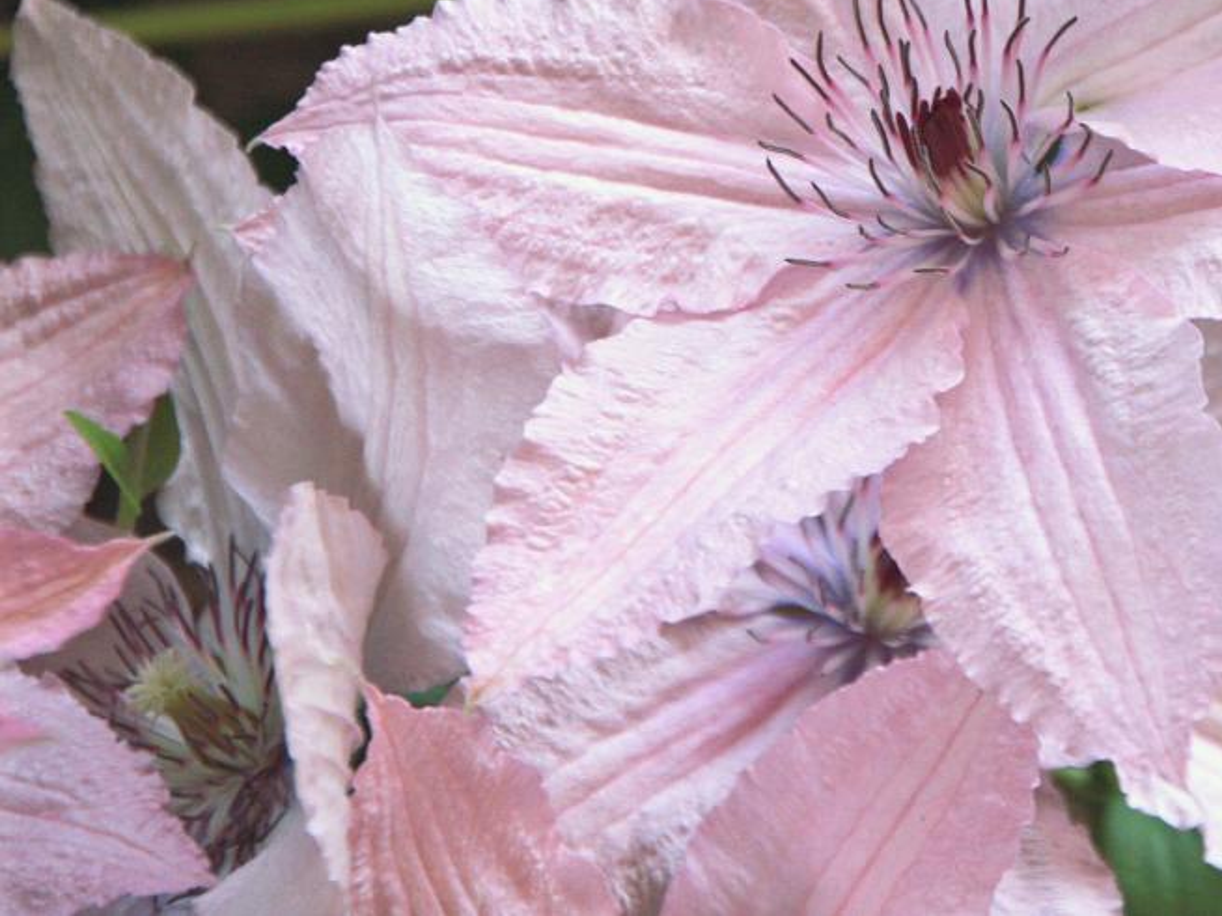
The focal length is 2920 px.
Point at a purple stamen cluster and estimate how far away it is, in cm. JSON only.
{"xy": [931, 135], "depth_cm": 30.4}
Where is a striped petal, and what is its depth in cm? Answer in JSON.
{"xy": [152, 204], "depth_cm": 31.8}
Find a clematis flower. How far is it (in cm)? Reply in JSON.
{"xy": [965, 202], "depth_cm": 30.6}
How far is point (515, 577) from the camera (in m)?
0.273
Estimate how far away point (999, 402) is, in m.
0.292
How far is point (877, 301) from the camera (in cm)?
30.2
